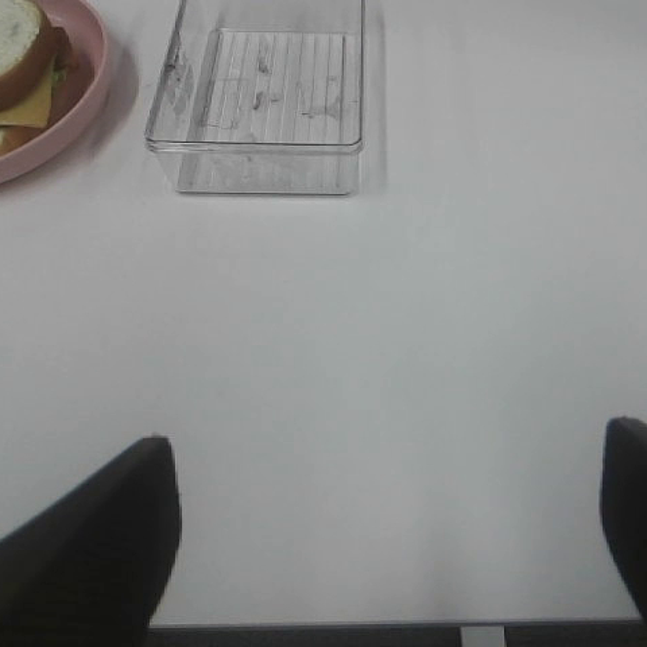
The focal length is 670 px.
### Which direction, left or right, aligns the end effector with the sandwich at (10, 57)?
left

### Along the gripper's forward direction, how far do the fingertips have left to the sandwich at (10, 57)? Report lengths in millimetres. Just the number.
366

